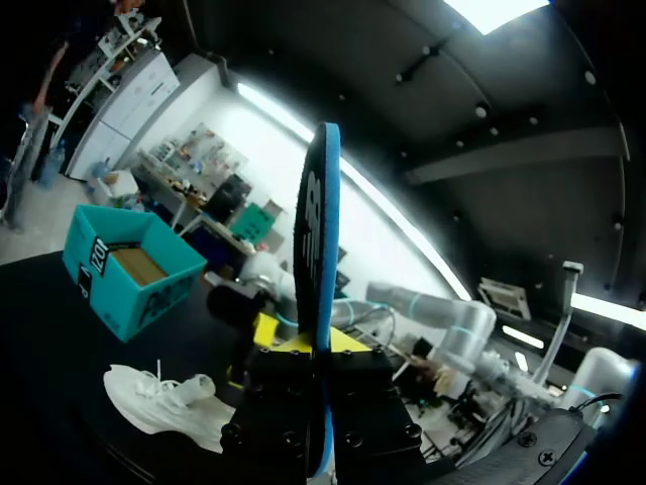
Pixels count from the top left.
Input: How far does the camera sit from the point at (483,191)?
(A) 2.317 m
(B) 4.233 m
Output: (A) 2.317 m
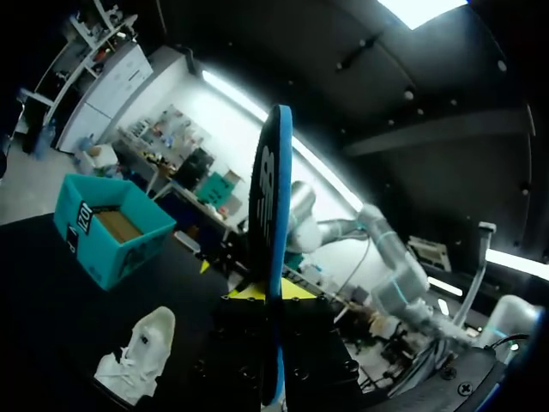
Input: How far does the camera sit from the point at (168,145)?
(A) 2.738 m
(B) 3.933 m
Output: (A) 2.738 m
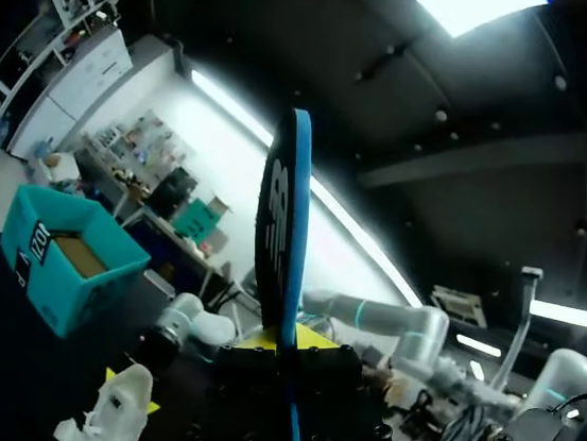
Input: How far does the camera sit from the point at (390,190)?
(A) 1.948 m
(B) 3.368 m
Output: (B) 3.368 m
